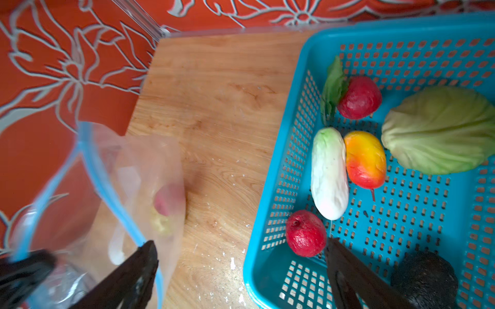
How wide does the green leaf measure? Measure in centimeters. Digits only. 3.1
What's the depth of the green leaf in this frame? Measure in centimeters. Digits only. 25.9
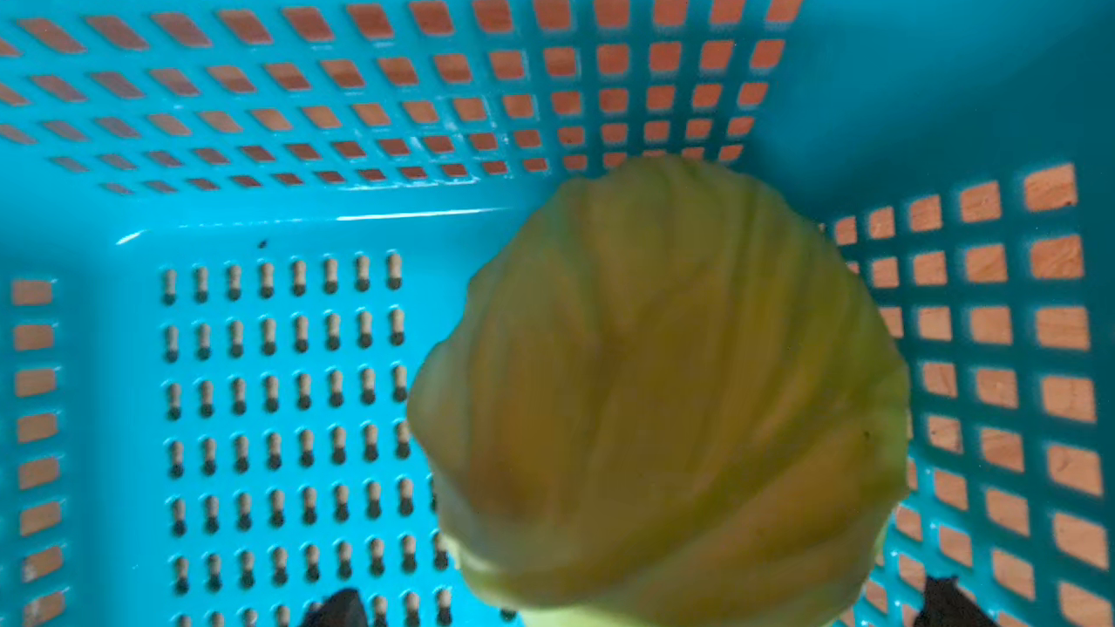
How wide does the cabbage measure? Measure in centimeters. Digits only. 8.6
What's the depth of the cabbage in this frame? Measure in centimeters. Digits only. 9.4
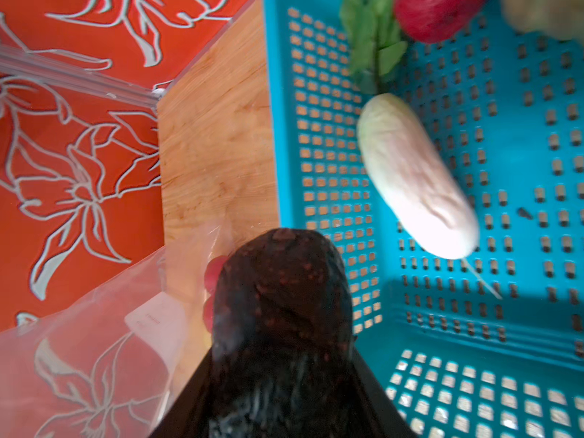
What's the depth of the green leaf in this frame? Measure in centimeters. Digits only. 20.5
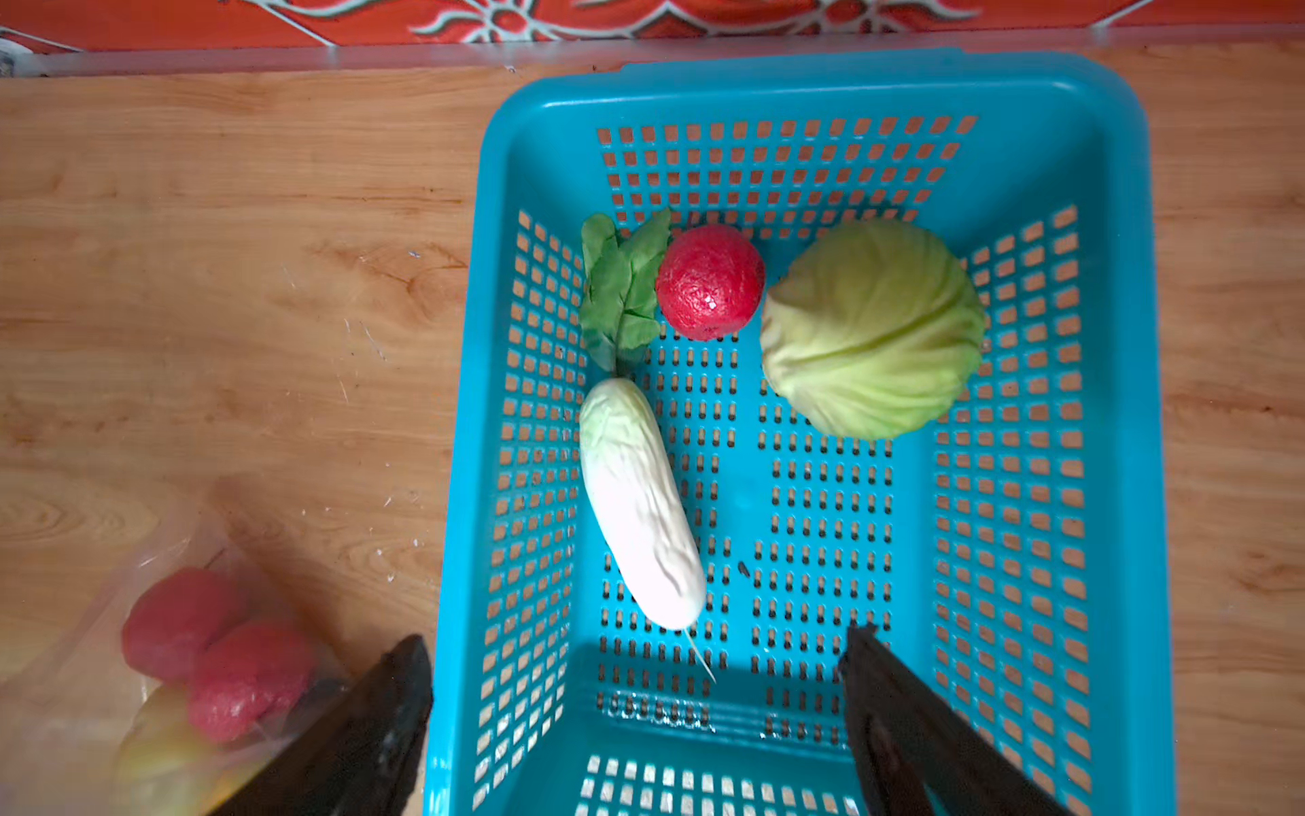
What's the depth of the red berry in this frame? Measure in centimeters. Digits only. 23.6
